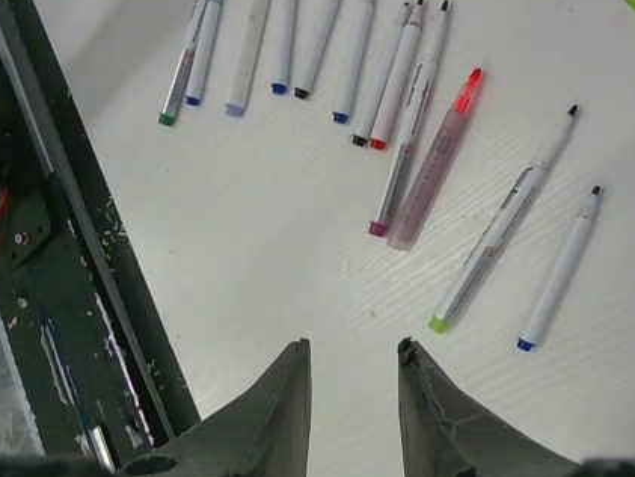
Seen from the camera, the surface at x=581, y=27 lies at a depth of 0.29 m.
Seen from the camera, the surface at x=266, y=94 lies at a depth of 0.40 m.
Seen from the camera, the surface at x=41, y=310 lies at a depth of 0.49 m.
Seen from the camera, the surface at x=291, y=101 lies at a depth of 0.38 m.
